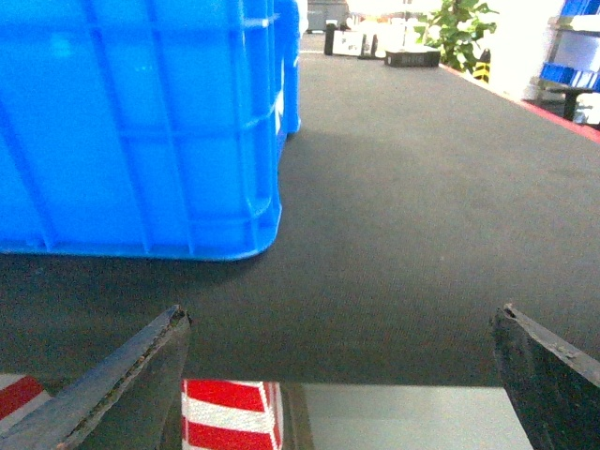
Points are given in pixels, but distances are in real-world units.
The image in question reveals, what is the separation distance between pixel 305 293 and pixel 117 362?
0.161 m

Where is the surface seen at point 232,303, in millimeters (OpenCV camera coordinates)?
(-45, 43, 226)

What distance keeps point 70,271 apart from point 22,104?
0.102m

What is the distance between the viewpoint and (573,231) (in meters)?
0.292

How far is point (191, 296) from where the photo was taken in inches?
8.95

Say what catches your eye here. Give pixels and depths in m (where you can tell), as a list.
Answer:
- plant (459, 28)
- box (142, 131): 0.197 m

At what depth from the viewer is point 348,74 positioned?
0.945m

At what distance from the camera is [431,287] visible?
23.7 centimetres

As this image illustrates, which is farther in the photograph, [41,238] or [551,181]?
[551,181]

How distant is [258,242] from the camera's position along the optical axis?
0.247 meters

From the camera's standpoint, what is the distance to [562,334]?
210mm

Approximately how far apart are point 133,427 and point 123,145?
16.4 centimetres

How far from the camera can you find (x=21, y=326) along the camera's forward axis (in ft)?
0.695

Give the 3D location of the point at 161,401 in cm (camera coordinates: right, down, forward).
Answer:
(-3.3, 3.8, 8.4)

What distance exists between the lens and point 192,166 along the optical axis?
209 mm

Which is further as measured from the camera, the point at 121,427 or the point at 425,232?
the point at 425,232

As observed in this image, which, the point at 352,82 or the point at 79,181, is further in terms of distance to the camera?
the point at 352,82

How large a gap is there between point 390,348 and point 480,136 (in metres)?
0.404
